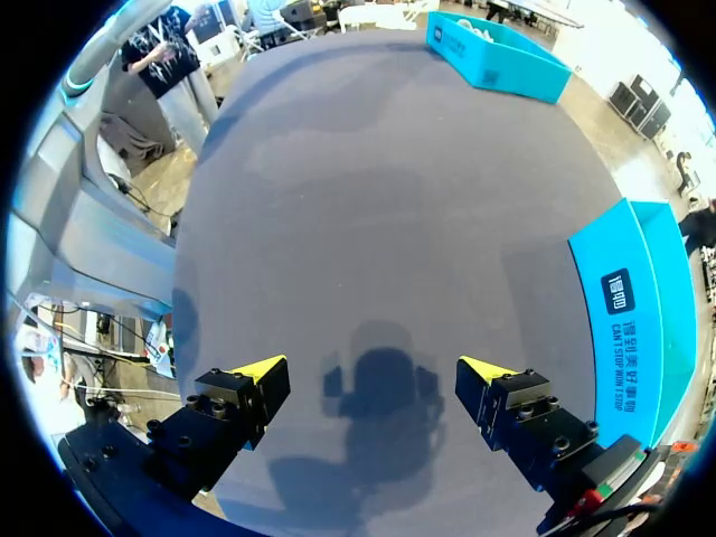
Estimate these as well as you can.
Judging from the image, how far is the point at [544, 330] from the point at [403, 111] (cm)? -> 43
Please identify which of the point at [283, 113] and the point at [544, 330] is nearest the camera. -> point at [544, 330]
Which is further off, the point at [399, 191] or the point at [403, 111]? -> point at [403, 111]
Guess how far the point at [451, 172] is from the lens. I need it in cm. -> 31
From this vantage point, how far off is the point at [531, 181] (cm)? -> 31
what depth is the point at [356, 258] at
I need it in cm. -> 28
